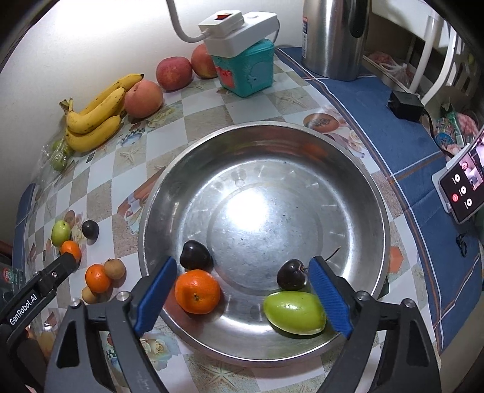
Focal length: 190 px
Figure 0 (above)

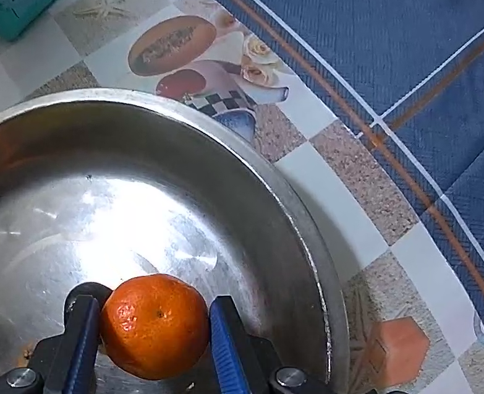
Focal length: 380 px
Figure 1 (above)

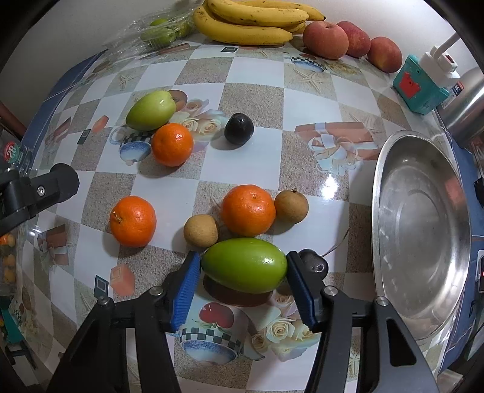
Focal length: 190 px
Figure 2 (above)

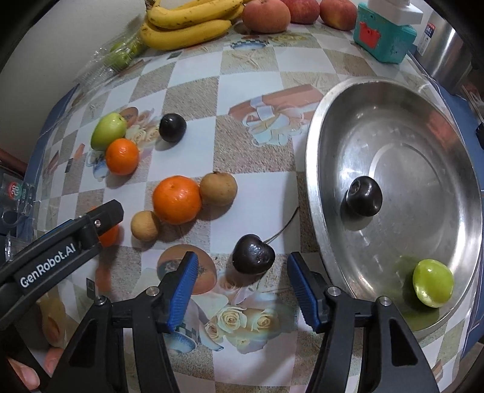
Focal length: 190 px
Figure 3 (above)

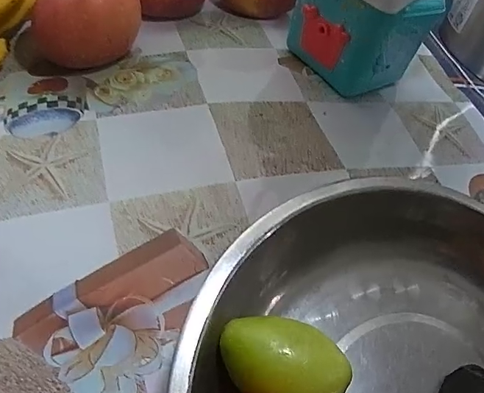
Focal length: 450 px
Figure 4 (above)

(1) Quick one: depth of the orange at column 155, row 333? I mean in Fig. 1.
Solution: I'd say 0.110 m.
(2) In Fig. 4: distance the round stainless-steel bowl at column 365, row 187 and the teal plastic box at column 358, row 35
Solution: About 0.113 m, straight-line.
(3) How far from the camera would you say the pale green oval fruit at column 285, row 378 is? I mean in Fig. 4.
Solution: Depth: 0.156 m.
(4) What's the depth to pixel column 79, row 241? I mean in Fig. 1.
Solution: I'd estimate 0.170 m.
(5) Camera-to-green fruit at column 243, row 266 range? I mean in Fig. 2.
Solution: It's 0.106 m away.
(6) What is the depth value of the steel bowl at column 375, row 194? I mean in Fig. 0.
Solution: The steel bowl at column 375, row 194 sits about 0.143 m away.
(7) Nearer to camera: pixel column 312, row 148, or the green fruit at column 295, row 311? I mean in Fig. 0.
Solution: Should be the green fruit at column 295, row 311.
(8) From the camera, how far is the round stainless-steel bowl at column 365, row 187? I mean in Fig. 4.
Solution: I'd estimate 0.216 m.
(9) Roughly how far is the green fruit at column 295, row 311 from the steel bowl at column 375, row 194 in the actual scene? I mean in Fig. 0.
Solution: About 0.129 m.
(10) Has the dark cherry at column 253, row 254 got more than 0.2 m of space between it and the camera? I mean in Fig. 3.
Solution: No.
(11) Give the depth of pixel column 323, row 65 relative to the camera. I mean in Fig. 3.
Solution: It's roughly 0.156 m from the lens.
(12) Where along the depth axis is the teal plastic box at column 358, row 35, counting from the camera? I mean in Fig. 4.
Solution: 0.269 m.
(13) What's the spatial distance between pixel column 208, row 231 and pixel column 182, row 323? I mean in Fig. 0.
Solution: Looks like 0.096 m.
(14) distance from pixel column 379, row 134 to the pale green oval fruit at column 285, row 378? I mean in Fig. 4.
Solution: Somewhere around 0.191 m.
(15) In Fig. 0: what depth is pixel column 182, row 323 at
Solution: About 0.132 m from the camera.
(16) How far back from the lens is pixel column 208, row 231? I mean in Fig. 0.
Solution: Around 0.189 m.
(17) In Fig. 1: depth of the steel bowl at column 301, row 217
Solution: Its depth is about 0.135 m.
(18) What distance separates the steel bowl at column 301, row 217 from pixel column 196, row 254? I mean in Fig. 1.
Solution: Straight line: 0.054 m.
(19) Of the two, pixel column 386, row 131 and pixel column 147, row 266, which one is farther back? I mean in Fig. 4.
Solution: Pixel column 386, row 131 sits farther back.
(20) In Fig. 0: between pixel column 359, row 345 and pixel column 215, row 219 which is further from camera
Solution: Pixel column 215, row 219 sits farther back.
